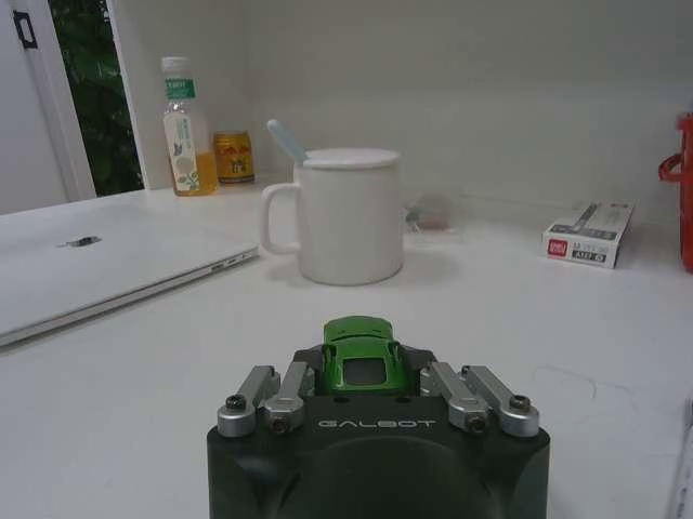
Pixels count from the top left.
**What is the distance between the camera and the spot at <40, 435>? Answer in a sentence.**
The camera is 18.9cm from the spot at <40, 435>.

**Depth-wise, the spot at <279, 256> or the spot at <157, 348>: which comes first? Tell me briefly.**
The spot at <157, 348>, by the look of it.

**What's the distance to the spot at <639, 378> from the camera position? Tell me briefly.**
21.2cm, roughly.

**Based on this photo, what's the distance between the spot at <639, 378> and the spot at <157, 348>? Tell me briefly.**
Best guess: 26.5cm.

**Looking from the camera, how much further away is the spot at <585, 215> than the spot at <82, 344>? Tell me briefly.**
Around 14.5cm deeper.

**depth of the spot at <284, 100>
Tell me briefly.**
Roughly 78.8cm from the viewpoint.

